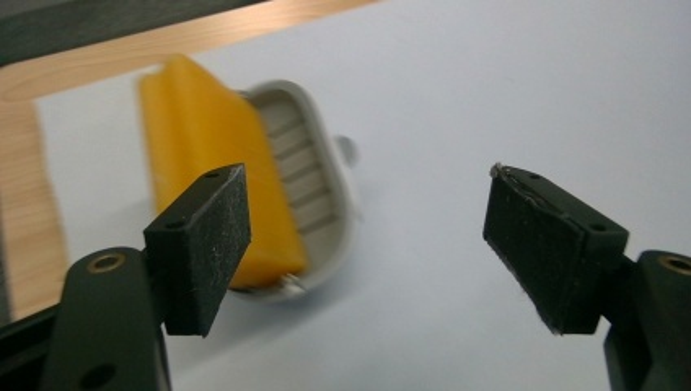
1. Which is the more distant of the white ribbed plastic tray @ (x=315, y=191) and the smooth yellow block @ (x=207, y=153)?
white ribbed plastic tray
2. Compare the depth of the surface at (x=554, y=320) and the surface at (x=504, y=113). Which is farther?
surface at (x=504, y=113)
3. The surface at (x=418, y=334) and the surface at (x=550, y=103): how much farther off is the second one? Use mm. No need to be exact. Leave out the unit.
90
4. How far away does the surface at (x=33, y=72) sit from the point where this was shot? Use mm. No need to be exact. Leave out the unit.
270
5. How far from the smooth yellow block @ (x=207, y=153) is the surface at (x=504, y=113)? Use mm. No need to be exact. Leave out the unit.
241
6. What is the depth value of the surface at (x=36, y=121)? Use mm. No need to be exact. Leave out the unit.
253
7. Depth reading at the surface at (x=144, y=333)? Use mm. No need to be exact. Leave out the unit.
55
